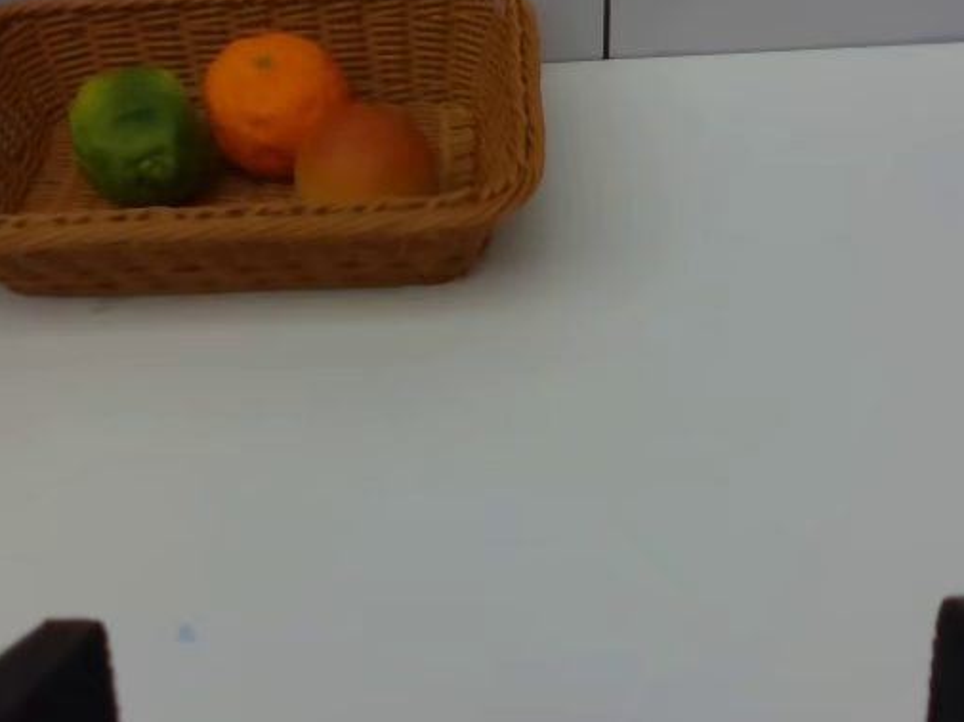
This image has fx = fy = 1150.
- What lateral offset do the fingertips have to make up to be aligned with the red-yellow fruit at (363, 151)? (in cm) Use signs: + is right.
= -5.6
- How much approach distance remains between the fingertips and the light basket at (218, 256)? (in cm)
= 39.8
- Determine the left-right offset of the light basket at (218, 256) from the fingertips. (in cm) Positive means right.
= -12.0
